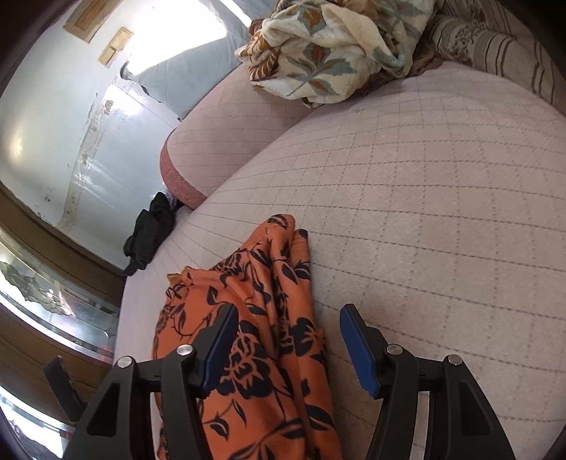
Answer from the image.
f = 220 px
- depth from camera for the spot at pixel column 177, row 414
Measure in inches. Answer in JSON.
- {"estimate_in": 1.7}
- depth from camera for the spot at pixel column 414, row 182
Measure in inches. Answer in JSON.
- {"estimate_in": 7.0}
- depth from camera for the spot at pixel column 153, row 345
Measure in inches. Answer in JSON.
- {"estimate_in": 8.3}
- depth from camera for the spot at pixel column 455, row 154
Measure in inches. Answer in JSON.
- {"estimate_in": 6.0}
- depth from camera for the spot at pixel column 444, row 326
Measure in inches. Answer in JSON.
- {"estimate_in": 4.3}
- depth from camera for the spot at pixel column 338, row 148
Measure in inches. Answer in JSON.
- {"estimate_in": 11.0}
